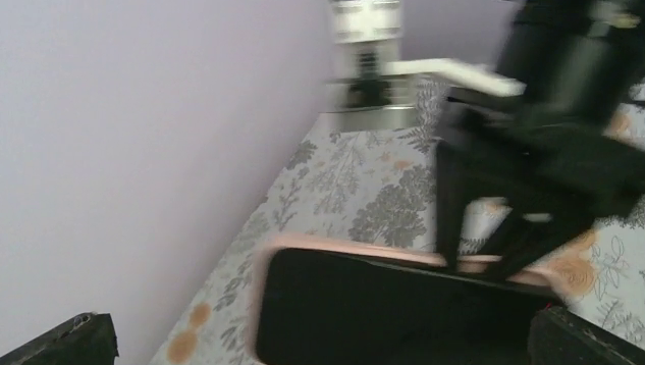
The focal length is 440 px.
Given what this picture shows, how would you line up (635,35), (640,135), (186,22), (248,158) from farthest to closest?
(248,158) → (186,22) → (640,135) → (635,35)

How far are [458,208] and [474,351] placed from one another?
2.95 inches

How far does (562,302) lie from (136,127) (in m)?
0.418

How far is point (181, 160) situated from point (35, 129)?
0.160 meters

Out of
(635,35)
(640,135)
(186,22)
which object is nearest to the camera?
(635,35)

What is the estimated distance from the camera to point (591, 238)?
0.397 metres

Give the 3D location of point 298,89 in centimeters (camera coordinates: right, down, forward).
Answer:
(-3.7, -13.9, 65.7)

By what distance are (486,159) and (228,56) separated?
0.437m

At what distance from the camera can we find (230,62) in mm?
551

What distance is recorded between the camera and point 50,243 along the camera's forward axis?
412 millimetres

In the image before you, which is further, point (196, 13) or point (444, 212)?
point (196, 13)

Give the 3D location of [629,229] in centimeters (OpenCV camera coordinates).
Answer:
(26.6, 4.1, 38.7)

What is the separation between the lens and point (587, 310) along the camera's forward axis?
360 millimetres

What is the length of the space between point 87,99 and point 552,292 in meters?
0.417

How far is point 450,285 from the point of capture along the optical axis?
8.01 inches

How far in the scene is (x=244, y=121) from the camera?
0.581m

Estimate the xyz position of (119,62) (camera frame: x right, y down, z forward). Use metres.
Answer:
(-0.206, -0.121, 0.438)

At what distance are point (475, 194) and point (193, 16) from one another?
1.392ft

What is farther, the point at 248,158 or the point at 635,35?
the point at 248,158

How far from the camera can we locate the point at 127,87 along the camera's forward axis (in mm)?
450

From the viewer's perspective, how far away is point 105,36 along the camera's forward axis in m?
0.423

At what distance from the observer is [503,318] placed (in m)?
0.208

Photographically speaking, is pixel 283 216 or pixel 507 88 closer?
pixel 507 88
